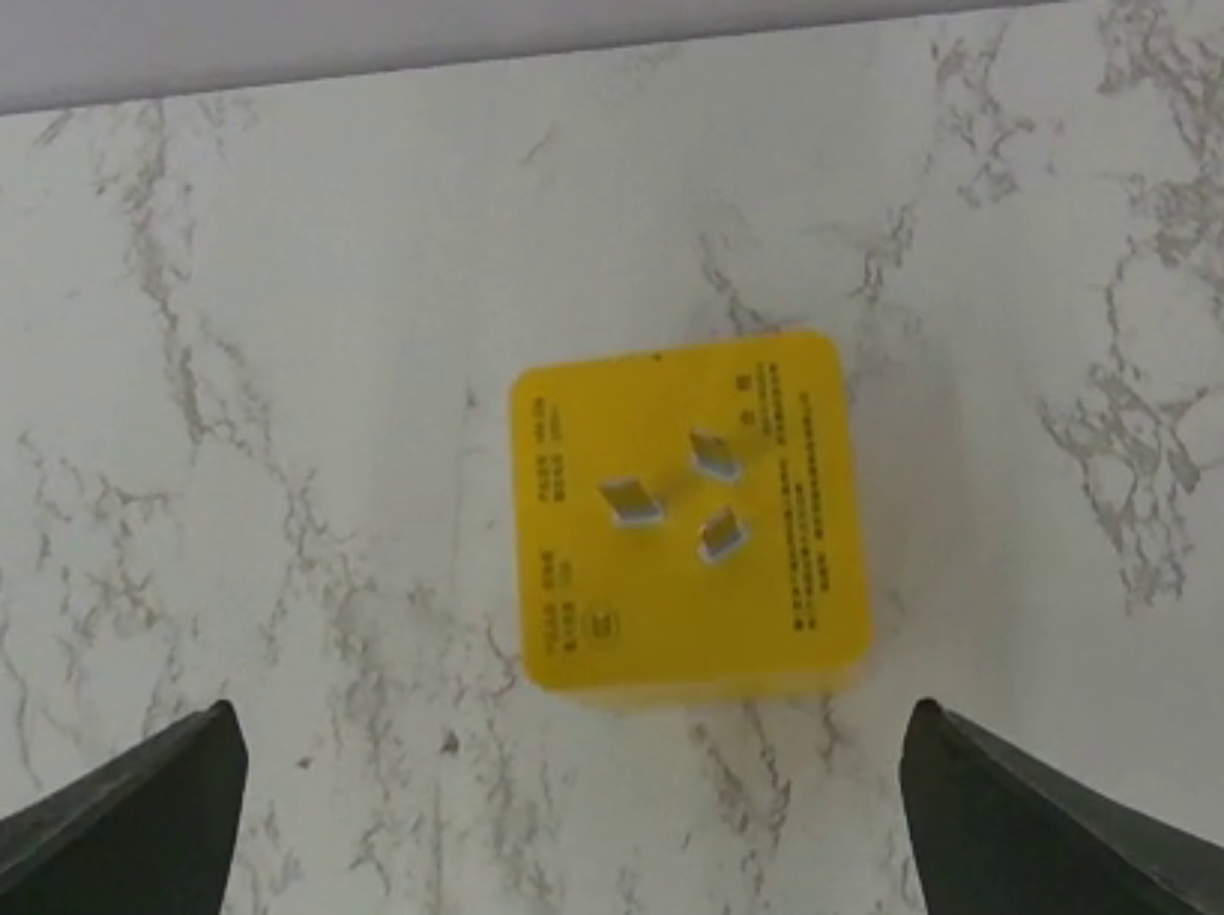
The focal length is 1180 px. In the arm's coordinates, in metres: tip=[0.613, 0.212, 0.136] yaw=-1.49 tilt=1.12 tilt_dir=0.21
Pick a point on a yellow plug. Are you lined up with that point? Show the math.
Yellow plug: at (686, 473)
Where the gripper would land if it went straight down: (711, 793)
Offset right in the picture ≈ 0.007 m (measured parallel to the ground, though from here the point appears left of the landing spot)
Offset up in the picture ≈ 0.051 m
Picture right, in the arm's axes = (cos(yaw), sin(yaw)) = (cos(-1.49), sin(-1.49)) = (0.081, -0.997)
Picture up, in the arm's axes = (-sin(yaw), cos(yaw)) = (0.997, 0.081)
Move = offset right × picture right + offset up × picture up = 0.007 × (0.081, -0.997) + 0.051 × (0.997, 0.081) = (0.051, -0.003) m
Goal = tip + move = (0.613, 0.212) + (0.051, -0.003) = (0.664, 0.209) m
Length of the move = √(0.051² + (-0.003)²) = 0.051 m
Lined up (within 0.02 m)? 0.051 ≥ 0.02, so no
